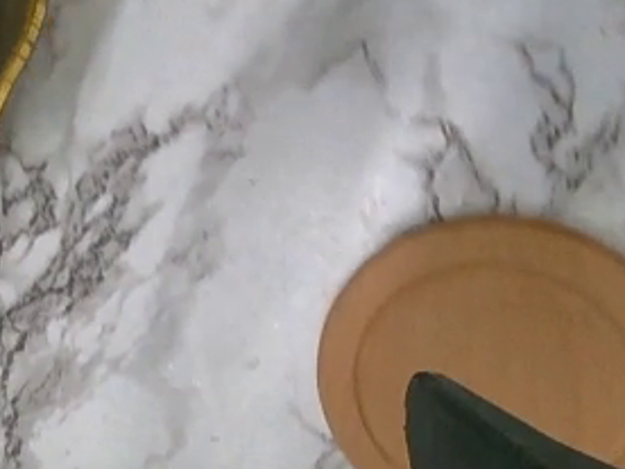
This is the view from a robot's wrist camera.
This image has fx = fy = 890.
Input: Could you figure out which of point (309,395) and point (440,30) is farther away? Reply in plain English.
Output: Of point (309,395) and point (440,30), the one with the larger depth is point (309,395).
